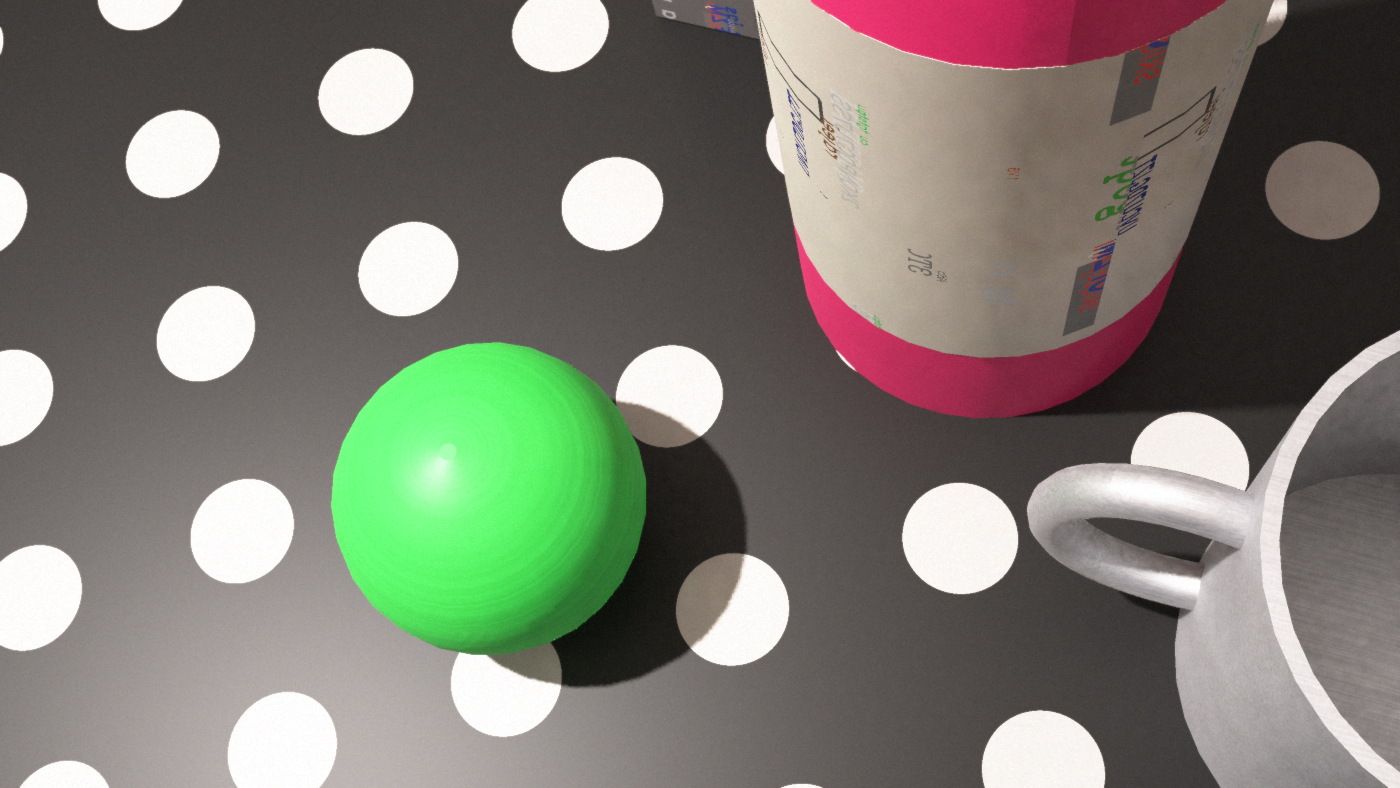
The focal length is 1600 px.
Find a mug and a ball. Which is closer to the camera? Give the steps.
Mug: pixel (1239, 592), depth ≈ 27.5 cm
Ball: pixel (489, 499), depth ≈ 31.0 cm
Compare the depths: 27.5 < 31.0
Answer: mug
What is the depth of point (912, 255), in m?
0.293
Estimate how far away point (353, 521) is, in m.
0.321
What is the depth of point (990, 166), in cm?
25.3
